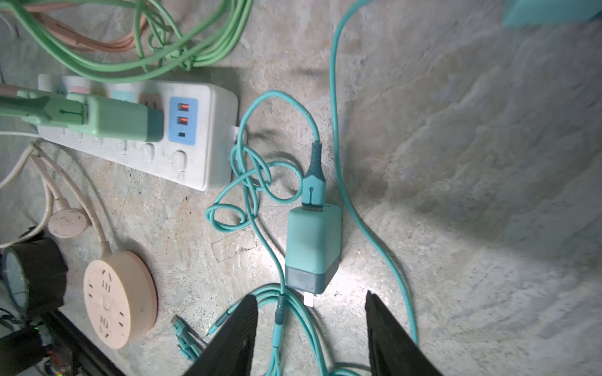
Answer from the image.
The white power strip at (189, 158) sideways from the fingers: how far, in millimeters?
95 millimeters left
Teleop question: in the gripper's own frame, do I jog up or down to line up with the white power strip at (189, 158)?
up
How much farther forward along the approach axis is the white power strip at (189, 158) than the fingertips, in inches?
4.0 inches
